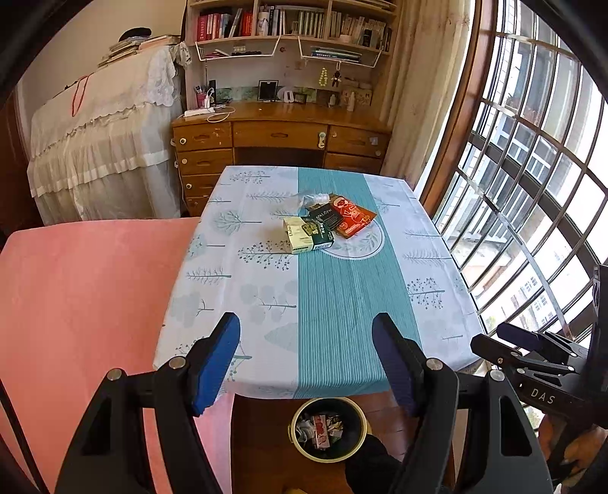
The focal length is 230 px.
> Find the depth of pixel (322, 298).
0.428 metres
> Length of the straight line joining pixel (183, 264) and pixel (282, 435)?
0.775 metres
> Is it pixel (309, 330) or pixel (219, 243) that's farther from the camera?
pixel (219, 243)
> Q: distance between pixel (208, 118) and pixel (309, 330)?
1.127 metres
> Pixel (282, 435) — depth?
0.736 metres
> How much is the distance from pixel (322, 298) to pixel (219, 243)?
0.254 metres
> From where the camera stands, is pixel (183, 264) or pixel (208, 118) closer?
pixel (183, 264)
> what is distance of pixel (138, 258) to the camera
0.591 metres
